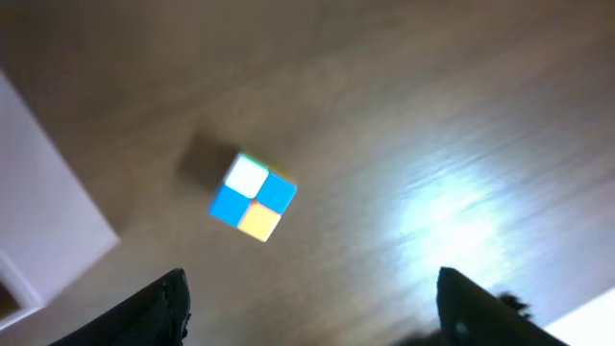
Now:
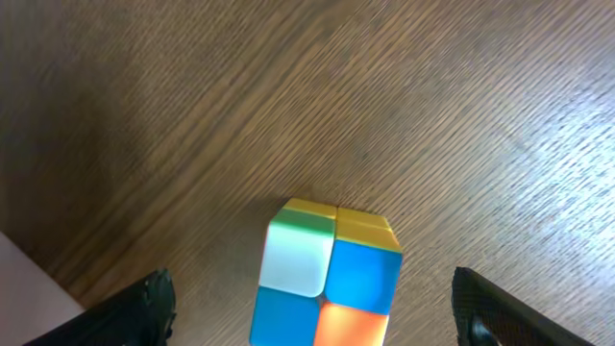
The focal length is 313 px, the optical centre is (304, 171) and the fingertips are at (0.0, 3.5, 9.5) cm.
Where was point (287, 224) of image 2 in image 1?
[249, 159]
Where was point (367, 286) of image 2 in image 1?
[275, 199]
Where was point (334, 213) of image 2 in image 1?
[268, 165]
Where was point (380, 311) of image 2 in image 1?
[277, 212]
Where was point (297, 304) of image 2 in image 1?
[241, 199]
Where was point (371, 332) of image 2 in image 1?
[270, 220]
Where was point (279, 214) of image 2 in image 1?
[242, 153]
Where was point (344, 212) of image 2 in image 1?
[272, 166]
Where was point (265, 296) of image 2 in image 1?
[226, 191]
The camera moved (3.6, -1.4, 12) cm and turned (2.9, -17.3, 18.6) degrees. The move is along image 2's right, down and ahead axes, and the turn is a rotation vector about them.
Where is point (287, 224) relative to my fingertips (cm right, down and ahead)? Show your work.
Same point in image 1: (249, 159)
Lens distortion: small
Without the rotation = (249, 159) rotated by (-2.9, 17.3, -18.6) degrees = (344, 178)
Shift in x = 344 - 287 = 57 px
Pixels from centre = 344 - 304 = 40 px
Depth = (focal length * move right - pixels from centre * move ahead) / shift = (313 * 3.6 - 40 * 12) / 57 = (1126.8 - 480) / 57 = 646.8 / 57 = 11.3 cm
Right of the camera = (x - centre x) * depth / focal length = (287 - 304) * 11.3 / 313 = -0.6 cm
Down from the camera = (y - centre y) * depth / focal length = (224 - 171) * 11.3 / 313 = 1.9 cm
Offset = (right, down, depth) - fingertips = (-0.6, 1.9, 11.3) - (0.0, 3.5, 9.5) = (-0.6, -1.6, 1.8) cm
If I closed now, would that point be between the fingertips? no
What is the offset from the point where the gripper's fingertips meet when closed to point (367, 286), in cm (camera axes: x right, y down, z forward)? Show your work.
Same point in image 1: (275, 199)
Lens distortion: small
Without the rotation = (275, 199) rotated by (-2.9, 17.3, -18.6) degrees = (383, 208)
Shift in y = 208 - 286 = -78 px
Pixels from centre = 208 - 171 = 37 px
Depth = (focal length * move down - pixels from centre * move ahead) / shift = (313 * (-1.4) - 37 * 12) / (-78) = (-438.2 - 444) / (-78) = -882.2 / (-78) = 11.3 cm
Right of the camera = (x - centre x) * depth / focal length = (367 - 304) * 11.3 / 313 = 2.3 cm
Down from the camera = (y - centre y) * depth / focal length = (286 - 171) * 11.3 / 313 = 4.2 cm
Offset = (right, down, depth) - fingertips = (2.3, 4.2, 11.3) - (0.0, 3.5, 9.5) = (2.3, 0.7, 1.8) cm
If I closed now, would that point be between the fingertips? maybe
